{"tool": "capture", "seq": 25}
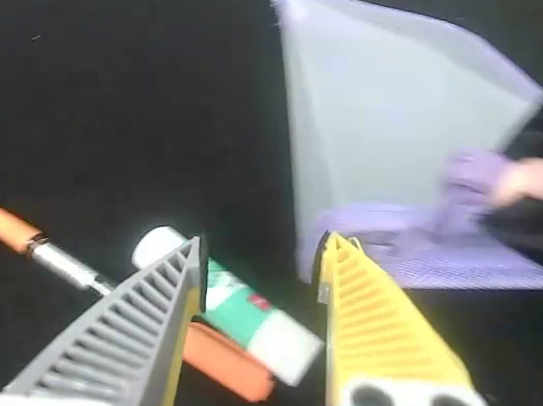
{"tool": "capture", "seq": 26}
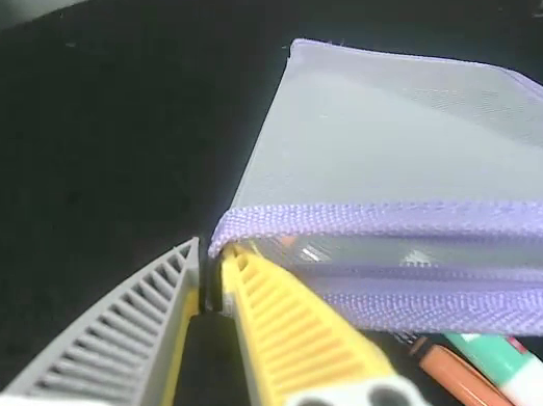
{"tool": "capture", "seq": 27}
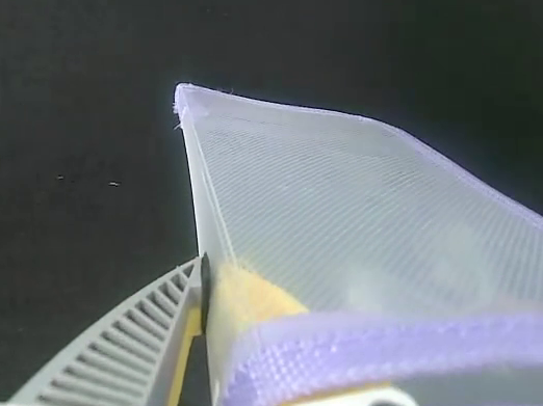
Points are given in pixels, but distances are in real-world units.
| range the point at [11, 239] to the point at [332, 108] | 19.9 centimetres |
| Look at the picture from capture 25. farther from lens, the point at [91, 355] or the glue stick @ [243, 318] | the glue stick @ [243, 318] |
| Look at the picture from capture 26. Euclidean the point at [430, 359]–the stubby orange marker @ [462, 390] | 1.6 centimetres |
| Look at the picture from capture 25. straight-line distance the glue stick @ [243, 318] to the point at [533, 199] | 11.9 centimetres |
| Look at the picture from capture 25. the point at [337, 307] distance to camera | 10.6 centimetres |
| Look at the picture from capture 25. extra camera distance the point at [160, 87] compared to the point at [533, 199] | 18.5 centimetres |
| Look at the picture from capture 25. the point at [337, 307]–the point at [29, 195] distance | 18.9 centimetres |
